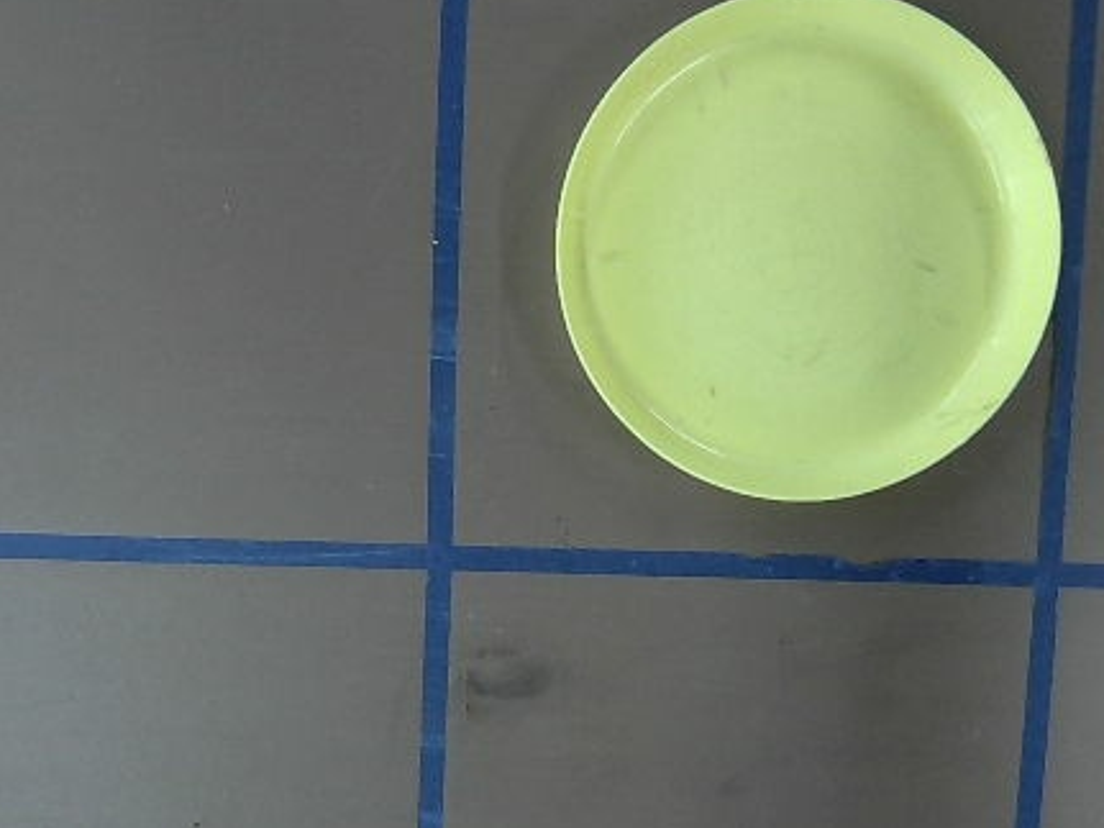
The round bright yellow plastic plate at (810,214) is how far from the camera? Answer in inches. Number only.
17.4

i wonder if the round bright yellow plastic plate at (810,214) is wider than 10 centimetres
yes

